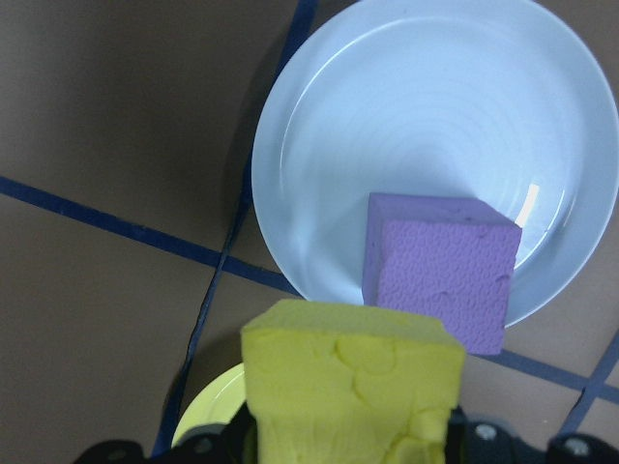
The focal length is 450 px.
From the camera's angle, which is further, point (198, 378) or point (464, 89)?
point (198, 378)

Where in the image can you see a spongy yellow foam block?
(352, 386)

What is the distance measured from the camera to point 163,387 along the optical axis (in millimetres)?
285

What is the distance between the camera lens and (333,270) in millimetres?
252

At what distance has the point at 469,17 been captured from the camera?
22.0cm

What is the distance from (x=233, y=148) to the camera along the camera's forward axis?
0.811 ft

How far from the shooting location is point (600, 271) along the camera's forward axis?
255mm

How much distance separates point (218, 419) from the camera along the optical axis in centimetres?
27.8

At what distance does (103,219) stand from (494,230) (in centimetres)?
21.1

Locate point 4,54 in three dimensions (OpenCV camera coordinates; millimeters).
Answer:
(-167, -96, 240)

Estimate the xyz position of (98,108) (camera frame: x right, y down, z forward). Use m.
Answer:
(-0.118, -0.067, 0.245)

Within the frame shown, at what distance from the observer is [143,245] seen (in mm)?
263

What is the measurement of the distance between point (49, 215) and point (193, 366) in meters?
0.125

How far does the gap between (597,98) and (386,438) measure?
199 mm

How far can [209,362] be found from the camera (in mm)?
279

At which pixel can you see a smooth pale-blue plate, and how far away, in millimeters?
(425, 125), 236 millimeters

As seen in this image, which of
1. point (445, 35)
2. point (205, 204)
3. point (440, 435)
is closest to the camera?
point (440, 435)

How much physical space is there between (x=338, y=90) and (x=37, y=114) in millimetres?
167

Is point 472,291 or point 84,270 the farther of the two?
point 84,270
